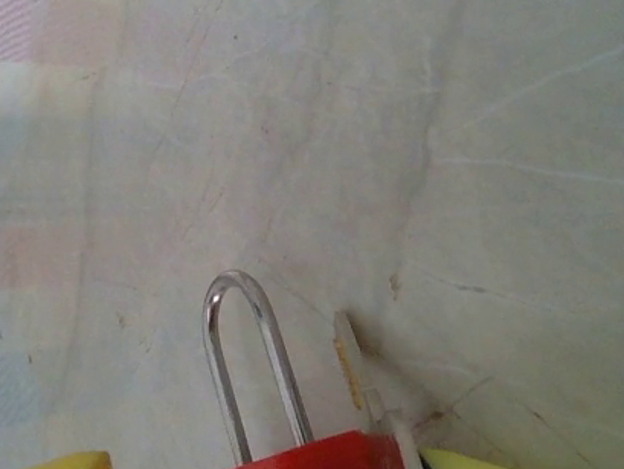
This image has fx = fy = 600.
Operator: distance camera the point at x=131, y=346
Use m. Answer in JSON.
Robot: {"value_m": 0.217}
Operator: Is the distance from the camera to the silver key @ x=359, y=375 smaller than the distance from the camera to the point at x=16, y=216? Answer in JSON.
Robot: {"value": true}
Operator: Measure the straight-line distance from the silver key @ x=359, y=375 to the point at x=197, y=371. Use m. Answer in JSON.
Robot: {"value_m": 0.075}
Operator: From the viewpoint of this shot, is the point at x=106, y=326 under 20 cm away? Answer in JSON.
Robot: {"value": false}
